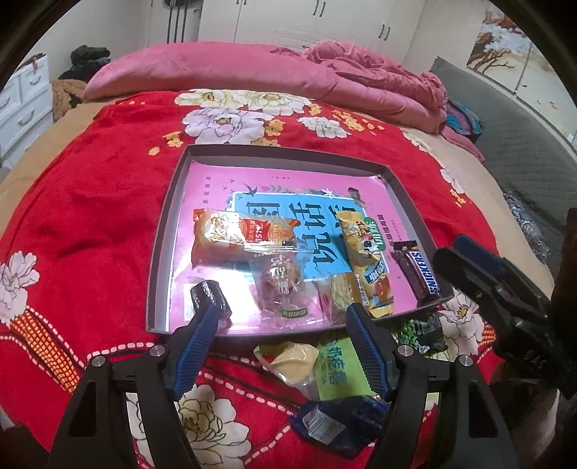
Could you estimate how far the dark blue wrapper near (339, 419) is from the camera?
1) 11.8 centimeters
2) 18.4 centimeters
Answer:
1
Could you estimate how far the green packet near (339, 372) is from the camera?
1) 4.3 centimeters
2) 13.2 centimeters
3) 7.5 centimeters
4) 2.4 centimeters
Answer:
2
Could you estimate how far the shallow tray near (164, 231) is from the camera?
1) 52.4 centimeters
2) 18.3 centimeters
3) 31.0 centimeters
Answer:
2
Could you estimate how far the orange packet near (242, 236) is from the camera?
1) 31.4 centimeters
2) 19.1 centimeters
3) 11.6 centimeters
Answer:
2
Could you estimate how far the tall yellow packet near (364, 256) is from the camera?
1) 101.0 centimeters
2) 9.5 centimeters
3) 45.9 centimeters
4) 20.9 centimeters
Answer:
4
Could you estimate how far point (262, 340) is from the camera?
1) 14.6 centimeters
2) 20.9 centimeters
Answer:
1
